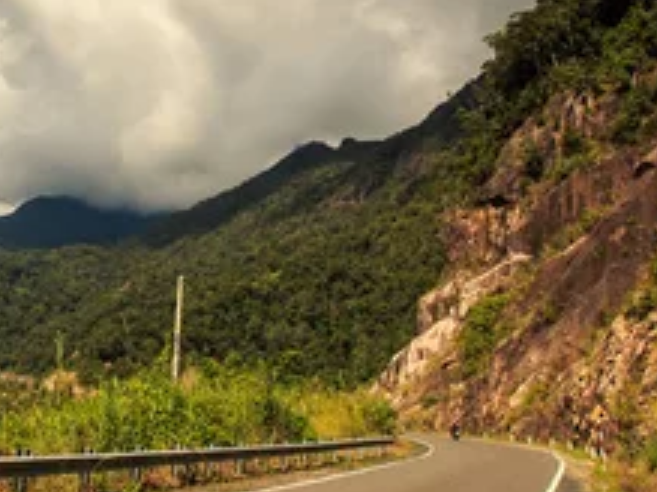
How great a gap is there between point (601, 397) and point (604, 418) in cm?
161

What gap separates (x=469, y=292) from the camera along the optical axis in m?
65.3

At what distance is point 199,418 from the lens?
56.1ft

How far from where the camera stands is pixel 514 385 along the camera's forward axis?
48.6 meters

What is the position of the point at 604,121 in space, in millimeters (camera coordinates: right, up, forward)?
(17634, 8650, 61520)

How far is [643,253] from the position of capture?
138 feet

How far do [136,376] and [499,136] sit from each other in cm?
6892

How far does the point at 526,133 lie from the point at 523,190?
6.96 metres

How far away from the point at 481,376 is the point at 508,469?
32.0m

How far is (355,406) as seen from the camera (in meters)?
31.1

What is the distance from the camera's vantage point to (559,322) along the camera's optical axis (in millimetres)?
47646

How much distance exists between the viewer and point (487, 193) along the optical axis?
7425 cm

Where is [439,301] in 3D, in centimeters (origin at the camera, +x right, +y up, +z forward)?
(786, -405, 7015)

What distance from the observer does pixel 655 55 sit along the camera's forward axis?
2378 inches

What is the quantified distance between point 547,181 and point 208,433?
51.6m

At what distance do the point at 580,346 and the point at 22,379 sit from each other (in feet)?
116

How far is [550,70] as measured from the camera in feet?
255

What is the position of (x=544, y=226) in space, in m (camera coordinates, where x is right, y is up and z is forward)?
(13.79, 1.62, 61.94)
